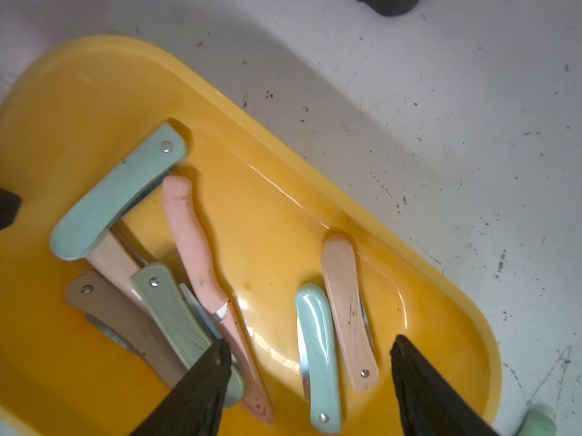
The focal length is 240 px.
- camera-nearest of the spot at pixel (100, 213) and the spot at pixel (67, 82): spot at pixel (67, 82)
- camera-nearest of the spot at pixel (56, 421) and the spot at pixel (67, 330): spot at pixel (56, 421)
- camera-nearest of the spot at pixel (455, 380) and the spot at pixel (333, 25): spot at pixel (455, 380)
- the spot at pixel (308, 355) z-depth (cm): 16
